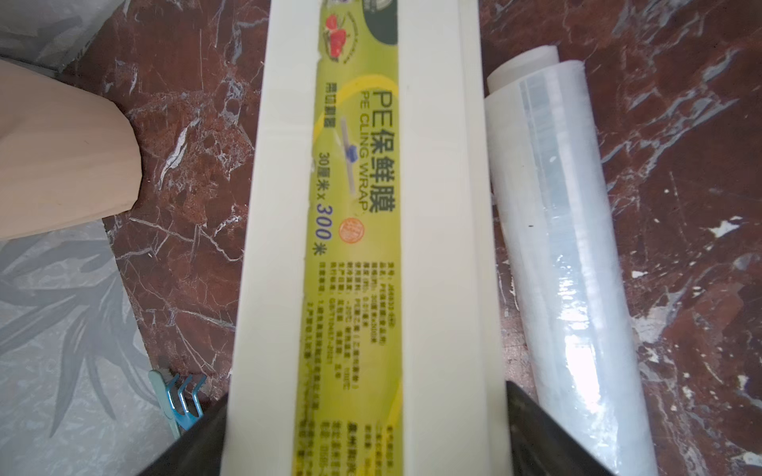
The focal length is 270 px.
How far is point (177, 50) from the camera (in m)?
0.317
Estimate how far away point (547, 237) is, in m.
0.164
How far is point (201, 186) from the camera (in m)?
0.340
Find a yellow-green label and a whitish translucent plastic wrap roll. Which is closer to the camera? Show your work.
Yellow-green label: at (347, 432), depth ≈ 7.0 cm
Whitish translucent plastic wrap roll: at (549, 185), depth ≈ 16.0 cm
Depths: 7.0 < 16.0
Closer: yellow-green label
